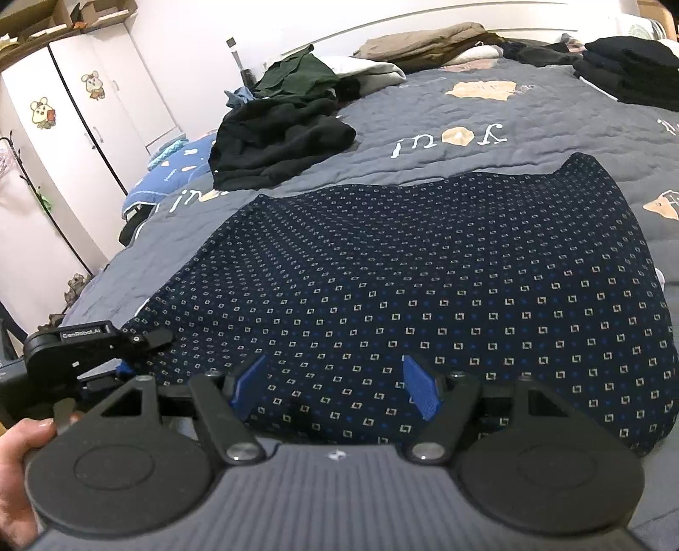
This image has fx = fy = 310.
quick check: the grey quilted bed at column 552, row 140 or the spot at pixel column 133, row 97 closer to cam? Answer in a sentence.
The grey quilted bed at column 552, row 140 is nearer the lens.

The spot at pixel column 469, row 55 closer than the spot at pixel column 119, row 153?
Yes

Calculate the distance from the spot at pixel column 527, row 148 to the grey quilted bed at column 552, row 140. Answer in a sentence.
It comes to 5 cm.

